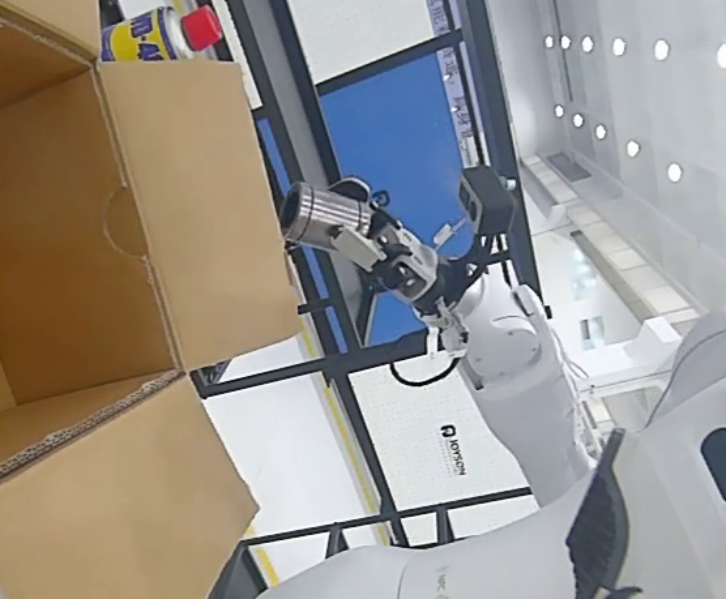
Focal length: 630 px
Is the spot at pixel (x=569, y=521) out past 0.7 metres from the camera? Reply YES or NO.
NO

Please tell me the depth of the spot at pixel (x=718, y=176) as seen from the camera. (in metres) No need to be exact. Digits only.
5.6

How far off is the spot at pixel (x=158, y=574) from whoever took this picture (metres)? No need to be exact. Digits only.
0.3

camera to the spot at pixel (x=549, y=84) distance pls
(in metres) No need to be exact. Digits only.
6.7

Give me the range from the camera to the spot at pixel (x=319, y=29). (in metres) No need to be exact. Digits only.
3.0

Report the point-to-point distance between the spot at pixel (x=710, y=7) and the spot at pixel (x=718, y=176). (in metres) No need to be exact. Digits only.
1.3

dist the spot at pixel (x=158, y=574) to the spot at pixel (x=68, y=366) (metres)? No need to be exact. Digits only.
0.2

